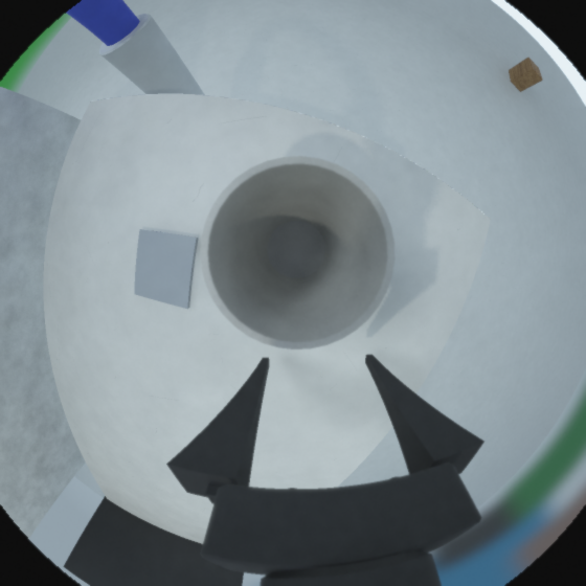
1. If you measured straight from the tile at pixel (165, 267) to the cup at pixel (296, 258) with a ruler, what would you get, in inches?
That's roughly 4.3 in.
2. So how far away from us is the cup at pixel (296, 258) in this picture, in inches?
I'd estimate 6.5 in.
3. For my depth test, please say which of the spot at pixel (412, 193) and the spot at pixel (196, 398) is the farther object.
That would be the spot at pixel (196, 398).
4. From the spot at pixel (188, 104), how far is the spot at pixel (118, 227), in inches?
Roughly 5.3 in.
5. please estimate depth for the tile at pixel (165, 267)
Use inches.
Its depth is about 6.6 in.
